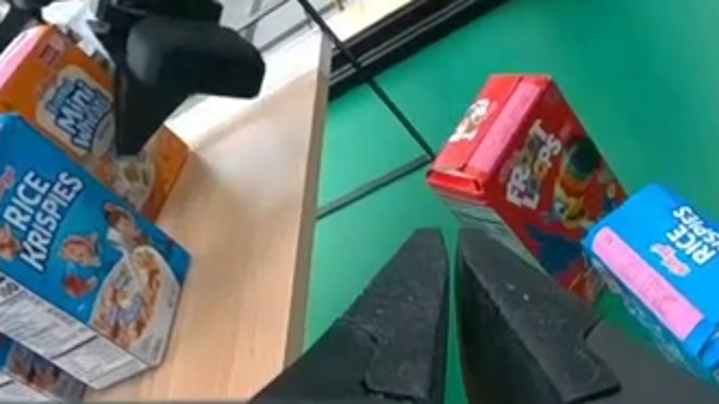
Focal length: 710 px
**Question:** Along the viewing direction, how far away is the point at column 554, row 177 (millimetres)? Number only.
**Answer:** 358

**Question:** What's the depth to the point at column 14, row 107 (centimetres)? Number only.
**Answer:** 38.5

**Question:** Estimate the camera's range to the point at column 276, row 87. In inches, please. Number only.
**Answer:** 18.3

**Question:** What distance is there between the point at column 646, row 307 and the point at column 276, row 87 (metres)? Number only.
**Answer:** 0.291

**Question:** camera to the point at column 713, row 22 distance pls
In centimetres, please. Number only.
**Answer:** 46.8

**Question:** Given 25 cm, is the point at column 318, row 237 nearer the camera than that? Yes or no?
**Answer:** No.

